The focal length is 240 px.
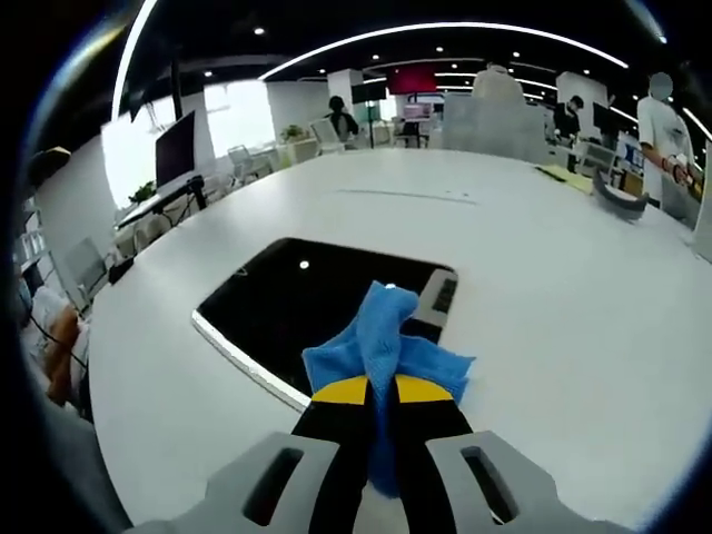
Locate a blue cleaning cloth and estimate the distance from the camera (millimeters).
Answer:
(383, 345), 114 millimeters

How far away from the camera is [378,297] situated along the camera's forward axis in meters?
0.141

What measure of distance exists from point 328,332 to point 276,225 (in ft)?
0.843

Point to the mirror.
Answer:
(300, 299)

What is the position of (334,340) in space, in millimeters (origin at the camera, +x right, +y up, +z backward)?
(-24, -43, -144)

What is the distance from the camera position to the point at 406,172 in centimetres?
52.8

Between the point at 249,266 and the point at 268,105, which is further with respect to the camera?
the point at 268,105

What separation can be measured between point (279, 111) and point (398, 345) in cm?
611.8

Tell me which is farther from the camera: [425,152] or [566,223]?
[425,152]

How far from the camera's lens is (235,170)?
3.282 metres

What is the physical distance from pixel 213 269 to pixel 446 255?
296mm

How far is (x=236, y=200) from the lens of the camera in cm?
56.3

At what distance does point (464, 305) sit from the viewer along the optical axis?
177 mm

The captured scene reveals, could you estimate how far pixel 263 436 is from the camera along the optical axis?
0.106m

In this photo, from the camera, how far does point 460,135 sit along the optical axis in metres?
0.814

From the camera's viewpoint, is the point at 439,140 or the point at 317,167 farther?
the point at 439,140

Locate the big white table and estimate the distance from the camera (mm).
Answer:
(556, 279), 182 mm

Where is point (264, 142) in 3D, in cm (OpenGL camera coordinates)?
(-240.7, 293.2, -426.5)

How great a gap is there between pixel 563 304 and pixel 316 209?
0.376 meters

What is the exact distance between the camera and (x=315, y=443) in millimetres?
55
